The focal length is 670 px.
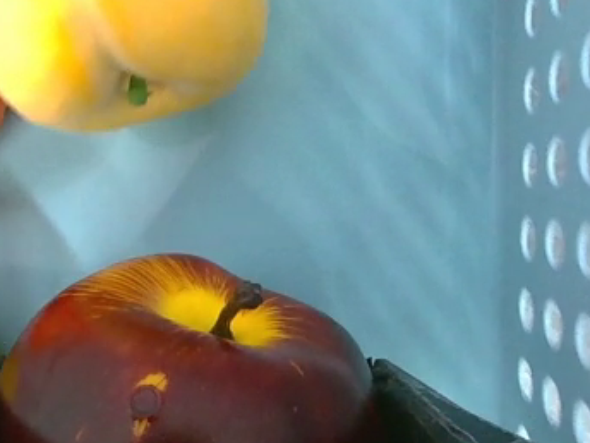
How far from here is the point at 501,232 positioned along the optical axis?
0.541 ft

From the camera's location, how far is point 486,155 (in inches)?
6.57

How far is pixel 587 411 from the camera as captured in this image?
115 millimetres

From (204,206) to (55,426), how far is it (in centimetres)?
8.8

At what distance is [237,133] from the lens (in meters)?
0.173

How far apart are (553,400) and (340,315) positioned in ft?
0.186

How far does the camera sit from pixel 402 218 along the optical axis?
0.170m

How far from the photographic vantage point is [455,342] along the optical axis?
0.554ft

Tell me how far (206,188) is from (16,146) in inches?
2.18

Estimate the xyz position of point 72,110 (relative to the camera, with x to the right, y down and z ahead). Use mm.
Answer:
(-44, -22, 132)

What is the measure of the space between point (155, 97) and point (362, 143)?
0.180 feet

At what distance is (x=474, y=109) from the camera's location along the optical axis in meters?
0.167

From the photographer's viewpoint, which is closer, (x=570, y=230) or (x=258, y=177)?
(x=570, y=230)

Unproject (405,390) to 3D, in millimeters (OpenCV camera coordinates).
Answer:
(20, 31, 123)

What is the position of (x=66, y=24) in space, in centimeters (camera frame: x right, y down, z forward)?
(-4.1, -3.5, 11.9)

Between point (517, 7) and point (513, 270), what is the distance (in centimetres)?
5.6

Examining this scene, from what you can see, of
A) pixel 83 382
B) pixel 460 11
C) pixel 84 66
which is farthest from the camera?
pixel 460 11

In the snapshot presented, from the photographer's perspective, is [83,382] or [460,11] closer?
[83,382]

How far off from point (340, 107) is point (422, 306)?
0.173ft

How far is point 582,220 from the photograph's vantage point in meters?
0.120

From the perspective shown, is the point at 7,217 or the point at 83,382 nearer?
the point at 83,382

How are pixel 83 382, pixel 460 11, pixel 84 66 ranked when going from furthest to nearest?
pixel 460 11
pixel 84 66
pixel 83 382

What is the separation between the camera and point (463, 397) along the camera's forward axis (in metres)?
0.169
